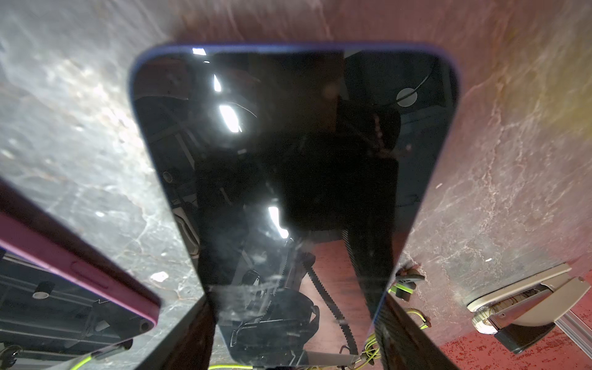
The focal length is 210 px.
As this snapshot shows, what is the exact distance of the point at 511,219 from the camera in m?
0.163

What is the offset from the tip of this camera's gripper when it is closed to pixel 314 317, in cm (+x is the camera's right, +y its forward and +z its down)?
(0.9, 0.0, 0.7)

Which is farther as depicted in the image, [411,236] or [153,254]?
[411,236]

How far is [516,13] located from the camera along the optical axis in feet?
0.212

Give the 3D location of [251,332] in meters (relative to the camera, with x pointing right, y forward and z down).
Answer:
(-0.021, 0.102, 0.068)

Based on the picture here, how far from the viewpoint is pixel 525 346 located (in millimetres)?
263

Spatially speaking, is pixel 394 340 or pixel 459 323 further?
pixel 459 323

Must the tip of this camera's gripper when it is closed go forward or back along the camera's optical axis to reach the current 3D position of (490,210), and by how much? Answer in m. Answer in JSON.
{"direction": "forward", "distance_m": 0.049}

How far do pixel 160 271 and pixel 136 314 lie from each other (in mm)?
25

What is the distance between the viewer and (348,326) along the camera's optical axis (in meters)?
0.099

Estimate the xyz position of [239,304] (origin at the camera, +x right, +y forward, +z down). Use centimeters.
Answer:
(-2.4, 9.0, 4.9)

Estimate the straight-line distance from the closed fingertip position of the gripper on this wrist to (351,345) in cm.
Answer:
4.2

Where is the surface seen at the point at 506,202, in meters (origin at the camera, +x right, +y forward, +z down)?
(0.148, 0.144, 0.012)

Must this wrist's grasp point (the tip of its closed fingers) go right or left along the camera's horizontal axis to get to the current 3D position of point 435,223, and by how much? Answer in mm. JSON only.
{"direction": "right", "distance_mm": 92}

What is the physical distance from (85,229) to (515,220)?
0.886ft

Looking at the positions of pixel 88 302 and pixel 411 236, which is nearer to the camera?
pixel 88 302

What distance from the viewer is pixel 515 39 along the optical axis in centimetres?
7.0

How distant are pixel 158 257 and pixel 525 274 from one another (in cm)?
43.9

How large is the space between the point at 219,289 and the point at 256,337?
3.9 cm

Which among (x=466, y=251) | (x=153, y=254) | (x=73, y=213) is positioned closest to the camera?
(x=73, y=213)

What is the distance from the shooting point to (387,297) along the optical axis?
0.086m

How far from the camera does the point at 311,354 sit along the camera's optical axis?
11.3 centimetres

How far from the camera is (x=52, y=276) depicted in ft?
0.229

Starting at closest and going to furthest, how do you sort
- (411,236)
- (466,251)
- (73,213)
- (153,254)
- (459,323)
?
(73,213) → (153,254) → (411,236) → (466,251) → (459,323)

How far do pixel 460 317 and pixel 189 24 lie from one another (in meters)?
0.498

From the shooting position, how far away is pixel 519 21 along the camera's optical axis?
6.6 cm

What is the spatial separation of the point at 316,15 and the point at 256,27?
15 millimetres
